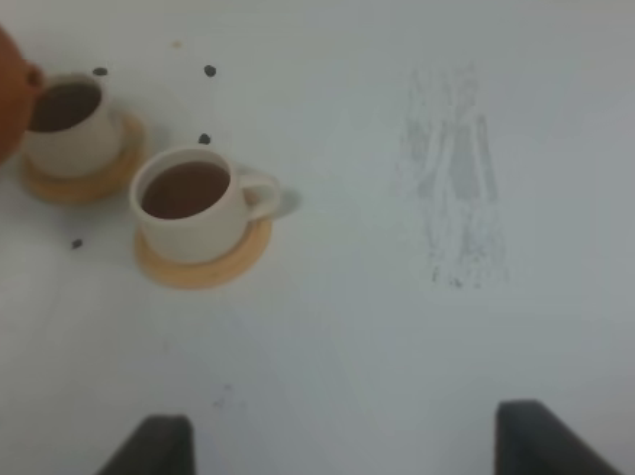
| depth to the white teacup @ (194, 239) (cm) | 43.1 |
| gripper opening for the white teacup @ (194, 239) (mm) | 58 |
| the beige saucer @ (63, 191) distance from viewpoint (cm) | 49.8 |
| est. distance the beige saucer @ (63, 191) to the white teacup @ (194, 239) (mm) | 110 |
